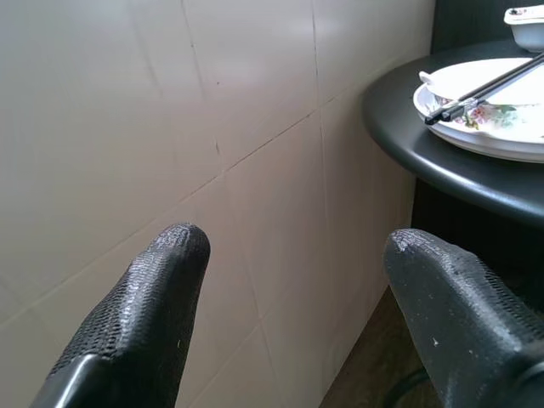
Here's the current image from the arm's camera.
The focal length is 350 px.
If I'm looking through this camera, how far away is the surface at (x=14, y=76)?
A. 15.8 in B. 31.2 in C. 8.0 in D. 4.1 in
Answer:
C.
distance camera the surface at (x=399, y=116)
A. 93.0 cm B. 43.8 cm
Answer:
B.
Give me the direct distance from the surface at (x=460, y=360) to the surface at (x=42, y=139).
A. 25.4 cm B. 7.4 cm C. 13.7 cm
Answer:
A.
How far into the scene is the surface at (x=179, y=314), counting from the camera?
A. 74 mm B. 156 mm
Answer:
A.
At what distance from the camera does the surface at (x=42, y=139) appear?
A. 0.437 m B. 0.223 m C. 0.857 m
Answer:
B.
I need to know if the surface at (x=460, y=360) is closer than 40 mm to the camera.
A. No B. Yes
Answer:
A.
